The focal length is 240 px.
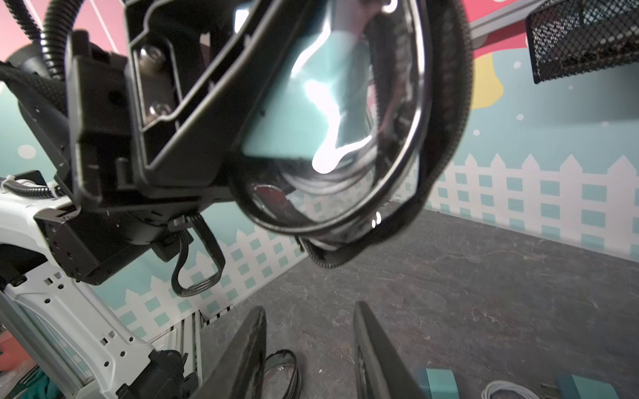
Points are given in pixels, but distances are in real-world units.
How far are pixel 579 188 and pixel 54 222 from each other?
756mm

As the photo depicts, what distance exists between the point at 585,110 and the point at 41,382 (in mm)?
1245

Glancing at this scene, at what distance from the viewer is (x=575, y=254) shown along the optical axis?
1.562 ft

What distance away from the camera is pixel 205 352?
1.814 ft

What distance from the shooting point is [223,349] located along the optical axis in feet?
1.78

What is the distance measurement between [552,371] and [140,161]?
19.65 inches

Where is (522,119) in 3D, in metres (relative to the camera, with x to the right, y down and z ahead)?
(0.415, -0.155, 0.510)

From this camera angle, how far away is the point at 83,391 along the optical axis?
0.54 meters

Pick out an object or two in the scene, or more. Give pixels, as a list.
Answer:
- teal charger (284, 127)

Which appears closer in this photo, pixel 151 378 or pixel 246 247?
pixel 151 378

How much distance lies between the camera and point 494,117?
21.64 inches

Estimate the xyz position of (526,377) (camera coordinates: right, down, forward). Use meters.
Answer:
(0.272, 0.218, 0.344)

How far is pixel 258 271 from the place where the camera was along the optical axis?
76.5 centimetres

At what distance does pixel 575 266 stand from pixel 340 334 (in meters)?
0.43

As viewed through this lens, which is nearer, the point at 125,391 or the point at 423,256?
the point at 125,391

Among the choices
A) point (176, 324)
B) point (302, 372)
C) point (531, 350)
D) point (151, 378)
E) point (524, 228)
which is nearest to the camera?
point (151, 378)

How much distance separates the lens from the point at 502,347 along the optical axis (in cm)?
38.3

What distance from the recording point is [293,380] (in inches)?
15.85
